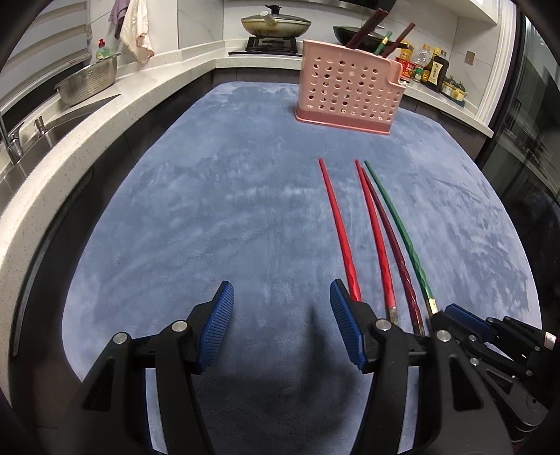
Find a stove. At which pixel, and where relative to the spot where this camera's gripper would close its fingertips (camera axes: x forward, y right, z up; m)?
(272,45), offset (0.593, -0.038, 0.862)

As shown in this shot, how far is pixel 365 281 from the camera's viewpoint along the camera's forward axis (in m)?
0.17

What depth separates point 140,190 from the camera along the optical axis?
0.721 ft

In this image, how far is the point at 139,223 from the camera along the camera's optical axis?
0.627 feet

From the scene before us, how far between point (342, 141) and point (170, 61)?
735 millimetres

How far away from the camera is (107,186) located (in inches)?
10.51

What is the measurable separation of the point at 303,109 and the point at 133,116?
306 millimetres

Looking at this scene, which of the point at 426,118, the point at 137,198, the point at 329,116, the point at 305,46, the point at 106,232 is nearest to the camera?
the point at 106,232

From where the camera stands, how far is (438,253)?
193mm

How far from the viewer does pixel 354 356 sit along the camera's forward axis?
0.233ft

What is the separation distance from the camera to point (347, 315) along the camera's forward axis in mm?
90

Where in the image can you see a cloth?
[137, 31]

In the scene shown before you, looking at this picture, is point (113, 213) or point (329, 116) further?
point (329, 116)

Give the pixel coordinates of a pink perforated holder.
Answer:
(350, 91)

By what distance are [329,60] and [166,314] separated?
37.6 cm

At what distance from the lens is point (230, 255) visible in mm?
179

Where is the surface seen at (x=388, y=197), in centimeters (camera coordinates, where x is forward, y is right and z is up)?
(23.5, 13.0, 3.6)

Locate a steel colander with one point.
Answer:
(87, 83)

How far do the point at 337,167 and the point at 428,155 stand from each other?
23.2 centimetres

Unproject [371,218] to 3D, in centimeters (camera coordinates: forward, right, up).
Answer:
(21.3, 9.5, 0.9)

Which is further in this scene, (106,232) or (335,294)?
(106,232)
